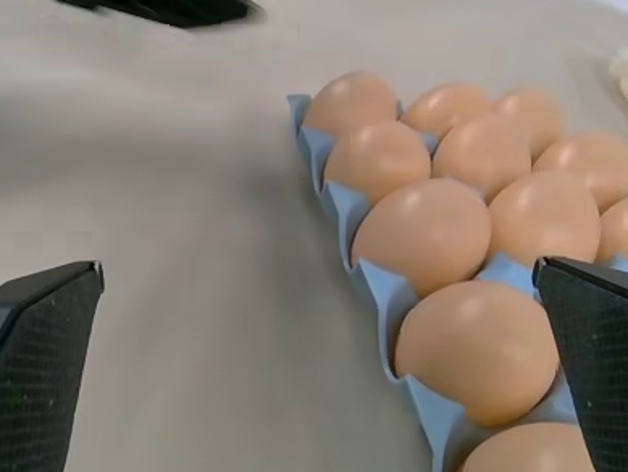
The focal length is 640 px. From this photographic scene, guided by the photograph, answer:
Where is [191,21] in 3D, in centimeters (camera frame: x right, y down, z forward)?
(-4.6, -8.0, 23.6)

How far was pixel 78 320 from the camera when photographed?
9.3 cm

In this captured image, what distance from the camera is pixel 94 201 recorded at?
26.7cm

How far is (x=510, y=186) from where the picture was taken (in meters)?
0.244

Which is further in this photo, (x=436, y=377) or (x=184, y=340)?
(x=184, y=340)

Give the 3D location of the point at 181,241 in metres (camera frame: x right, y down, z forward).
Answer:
(-0.054, 0.002, 0.256)

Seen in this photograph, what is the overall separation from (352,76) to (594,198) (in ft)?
0.398

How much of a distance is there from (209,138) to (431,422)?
21.0 centimetres

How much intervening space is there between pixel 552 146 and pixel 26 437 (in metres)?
0.275

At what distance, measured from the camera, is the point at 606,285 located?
0.086m

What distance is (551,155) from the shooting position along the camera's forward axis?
0.289 metres

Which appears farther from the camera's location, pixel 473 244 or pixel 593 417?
pixel 473 244

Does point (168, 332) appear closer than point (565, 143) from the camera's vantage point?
Yes

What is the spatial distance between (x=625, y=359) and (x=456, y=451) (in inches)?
3.59

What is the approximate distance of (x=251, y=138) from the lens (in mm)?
339

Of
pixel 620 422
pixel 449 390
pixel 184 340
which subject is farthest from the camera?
pixel 184 340

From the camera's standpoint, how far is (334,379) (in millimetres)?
214

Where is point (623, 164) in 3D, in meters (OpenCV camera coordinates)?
(0.137, -0.032, 0.286)

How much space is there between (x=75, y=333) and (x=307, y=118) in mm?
225

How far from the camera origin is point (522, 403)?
0.565ft

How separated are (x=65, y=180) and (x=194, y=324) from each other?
0.103 meters

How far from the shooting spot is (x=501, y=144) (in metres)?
0.271

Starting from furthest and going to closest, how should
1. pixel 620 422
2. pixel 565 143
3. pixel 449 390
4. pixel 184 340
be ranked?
pixel 565 143 → pixel 184 340 → pixel 449 390 → pixel 620 422
